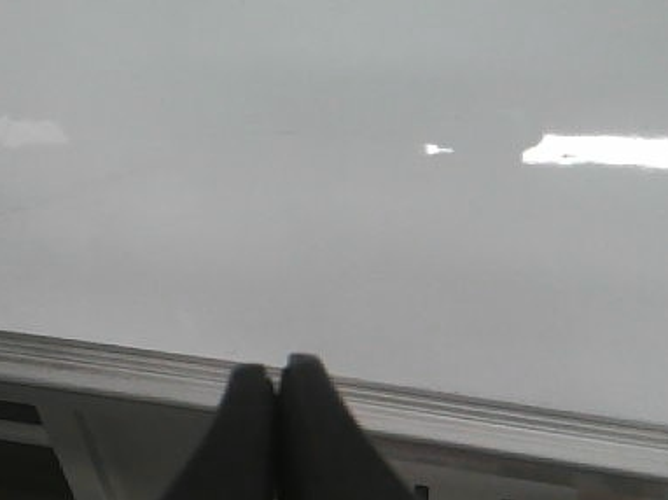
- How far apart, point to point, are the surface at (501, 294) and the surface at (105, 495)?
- About 11.0 in
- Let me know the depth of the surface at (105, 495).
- About 18.8 in
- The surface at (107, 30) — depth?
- About 12.4 in
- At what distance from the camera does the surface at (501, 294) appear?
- About 12.0 in
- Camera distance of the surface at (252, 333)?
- About 12.7 in
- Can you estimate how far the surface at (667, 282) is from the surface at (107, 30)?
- About 8.5 in
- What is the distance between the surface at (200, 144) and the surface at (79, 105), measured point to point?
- About 2.0 in
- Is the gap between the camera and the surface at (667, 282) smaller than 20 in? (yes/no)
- Yes
